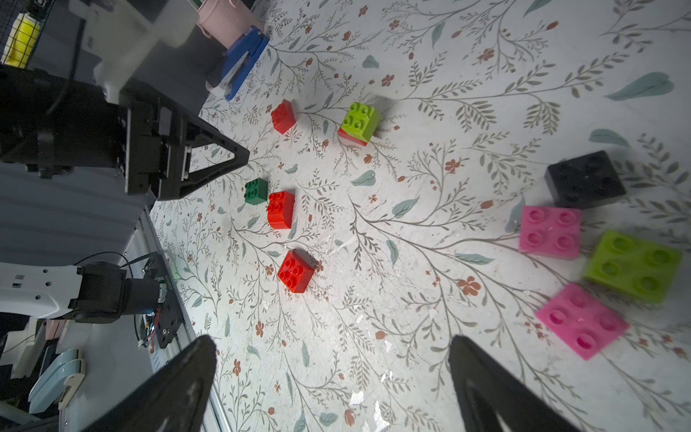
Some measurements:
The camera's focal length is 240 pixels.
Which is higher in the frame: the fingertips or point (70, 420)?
the fingertips
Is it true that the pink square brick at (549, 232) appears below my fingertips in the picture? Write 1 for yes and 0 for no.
0
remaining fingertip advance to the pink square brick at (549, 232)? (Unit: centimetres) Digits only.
8.6
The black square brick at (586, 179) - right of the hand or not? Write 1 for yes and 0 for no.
1
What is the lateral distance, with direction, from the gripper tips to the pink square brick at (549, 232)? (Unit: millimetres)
151 to the right
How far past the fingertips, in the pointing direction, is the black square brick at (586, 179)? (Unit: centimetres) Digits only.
9.8
